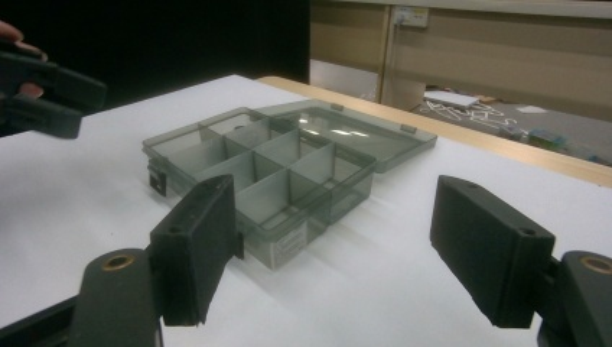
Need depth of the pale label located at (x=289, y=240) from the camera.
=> 22.2 cm
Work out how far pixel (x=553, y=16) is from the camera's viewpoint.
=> 121.2 cm
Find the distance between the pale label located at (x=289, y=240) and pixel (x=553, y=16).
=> 153.7 cm
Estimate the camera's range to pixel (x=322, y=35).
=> 187.8 cm
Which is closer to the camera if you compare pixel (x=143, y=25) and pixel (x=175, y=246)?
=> pixel (x=175, y=246)
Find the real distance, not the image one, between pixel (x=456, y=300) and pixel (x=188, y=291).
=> 19.5 cm
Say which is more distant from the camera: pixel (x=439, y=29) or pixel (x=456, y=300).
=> pixel (x=439, y=29)
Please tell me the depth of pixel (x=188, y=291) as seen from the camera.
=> 6.9 cm
